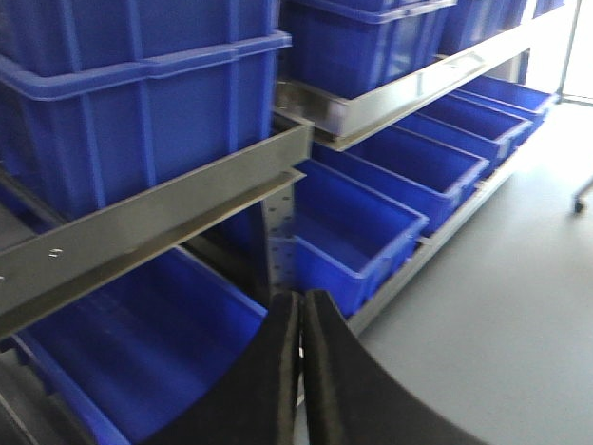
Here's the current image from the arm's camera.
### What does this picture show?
It shows blue plastic bins on a metal rack beside a smooth grey floor, with a dark gripper part at the bottom edge.

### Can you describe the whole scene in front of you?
A metal rack runs along the left and into the background, holding blue bins on two levels. To the right is an open stretch of plain grey floor. A dark part, likely your own gripper, reaches up from the bottom edge.

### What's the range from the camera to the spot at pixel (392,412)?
6.8 cm

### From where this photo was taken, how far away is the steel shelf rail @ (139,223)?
58.1 cm

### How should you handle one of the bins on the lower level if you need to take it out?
Grip it firmly by the rim and slide it out slowly, keeping it level and clear of the metal post.

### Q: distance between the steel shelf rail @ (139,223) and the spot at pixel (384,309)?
106.5 cm

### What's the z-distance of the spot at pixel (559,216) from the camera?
198.7 cm

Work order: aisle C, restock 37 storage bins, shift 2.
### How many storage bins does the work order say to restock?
37 storage bins

